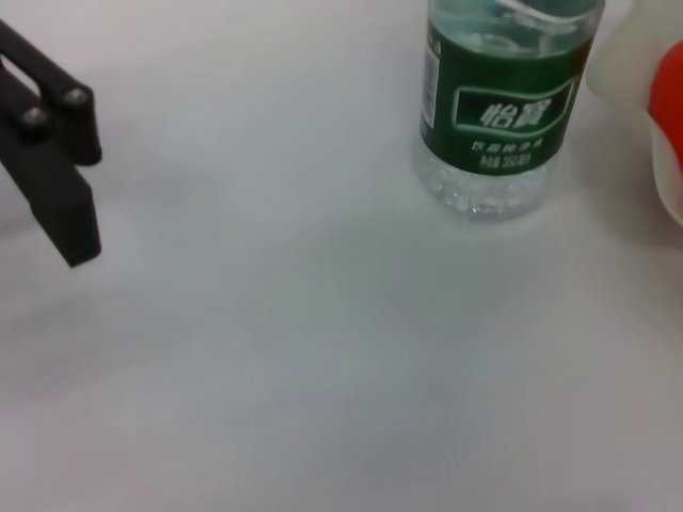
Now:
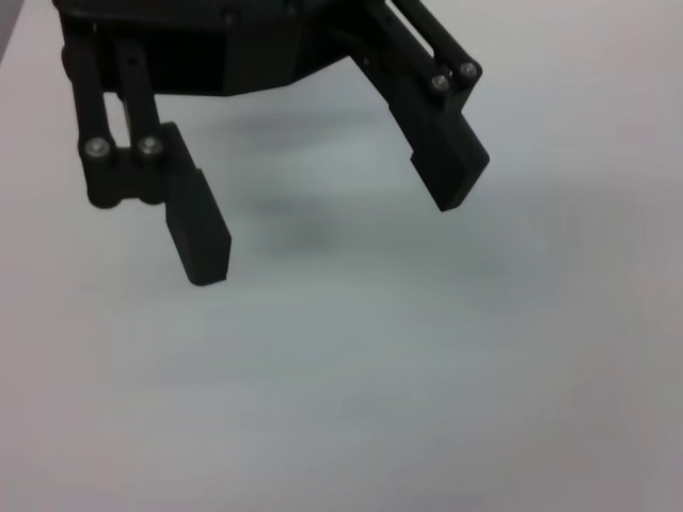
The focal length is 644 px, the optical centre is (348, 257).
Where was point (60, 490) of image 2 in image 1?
out of view
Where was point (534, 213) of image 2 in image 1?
[238, 216]
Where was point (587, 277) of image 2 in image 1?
[287, 263]
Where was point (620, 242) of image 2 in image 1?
[315, 226]
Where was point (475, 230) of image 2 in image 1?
[184, 243]
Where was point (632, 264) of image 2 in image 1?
[325, 242]
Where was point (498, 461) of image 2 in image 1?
[211, 450]
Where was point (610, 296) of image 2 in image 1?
[308, 274]
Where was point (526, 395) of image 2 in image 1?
[236, 382]
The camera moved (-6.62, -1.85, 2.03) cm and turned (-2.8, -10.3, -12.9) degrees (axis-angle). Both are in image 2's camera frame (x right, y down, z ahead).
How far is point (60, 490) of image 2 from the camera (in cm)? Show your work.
In image 1: out of view, so can't triangulate
Estimated depth ≈ 20.8 cm
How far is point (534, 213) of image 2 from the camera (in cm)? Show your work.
In image 1: (238, 216)
Lens distortion: small
Corrected for the turn = (238, 216) rotated by (2.8, 10.3, 12.9) degrees = (369, 175)
Parallax in x = 369 - 534 = -165 px
Pixels from centre = 369 - 348 = 21 px
Depth = (focal length × move right - pixels from centre × move ahead) / parallax = (644 × (-6.62) - 21 × 2.03) / (-165) = (-4263.28 - 42.63) / (-165) = -4305.91 / (-165) = 26.1 cm
